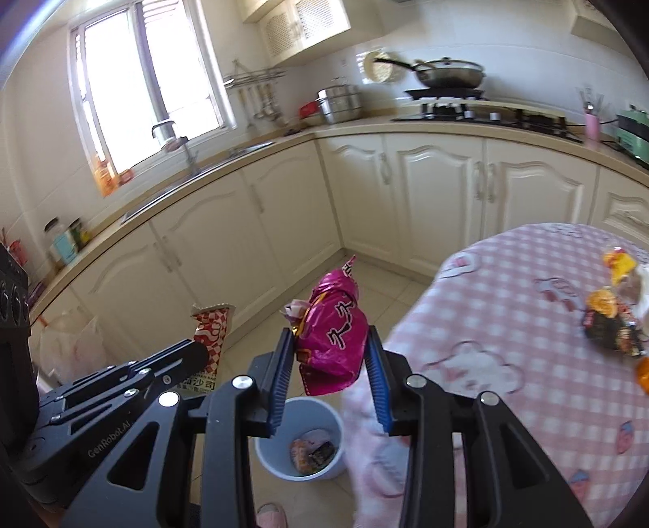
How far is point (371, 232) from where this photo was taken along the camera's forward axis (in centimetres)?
129.5

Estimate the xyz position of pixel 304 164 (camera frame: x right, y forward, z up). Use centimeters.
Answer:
(-11.4, 115.7, 53.0)

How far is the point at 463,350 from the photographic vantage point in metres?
0.177

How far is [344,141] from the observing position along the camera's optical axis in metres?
1.034

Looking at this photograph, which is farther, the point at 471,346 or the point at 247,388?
the point at 471,346

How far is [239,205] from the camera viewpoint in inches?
39.39

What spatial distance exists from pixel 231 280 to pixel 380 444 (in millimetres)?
1060

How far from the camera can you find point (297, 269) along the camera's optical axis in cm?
135.0

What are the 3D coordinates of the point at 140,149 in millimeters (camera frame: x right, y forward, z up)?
(-1159, 1084, 758)

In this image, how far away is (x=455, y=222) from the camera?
2.903ft

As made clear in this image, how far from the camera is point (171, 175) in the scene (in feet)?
3.896

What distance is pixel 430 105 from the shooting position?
35.70 inches

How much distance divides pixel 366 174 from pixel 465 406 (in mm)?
1129

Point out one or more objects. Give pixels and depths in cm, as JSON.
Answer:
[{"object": "magenta snack bag", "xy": [335, 337], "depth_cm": 10.9}]

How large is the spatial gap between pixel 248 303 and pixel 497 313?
1145 mm

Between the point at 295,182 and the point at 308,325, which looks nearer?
the point at 308,325

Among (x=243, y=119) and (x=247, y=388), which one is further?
(x=243, y=119)

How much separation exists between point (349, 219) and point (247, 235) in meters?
0.573
